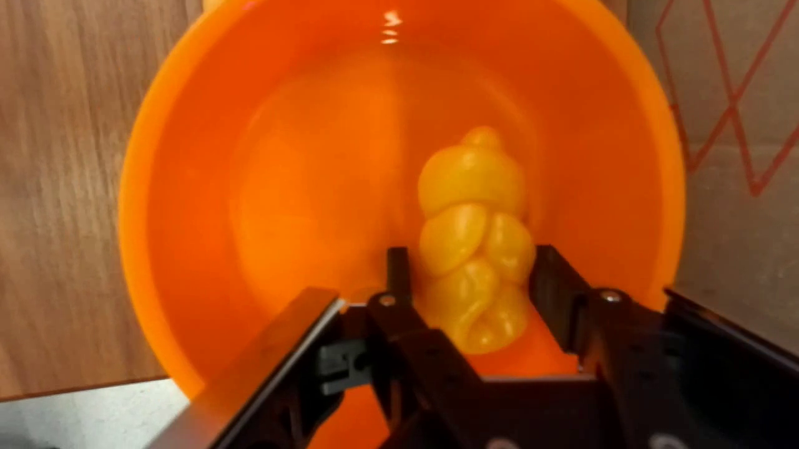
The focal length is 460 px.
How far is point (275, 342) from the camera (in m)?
0.104
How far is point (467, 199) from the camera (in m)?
0.152
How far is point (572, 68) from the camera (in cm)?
14.7
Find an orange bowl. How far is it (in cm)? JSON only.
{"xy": [312, 94], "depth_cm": 15.9}
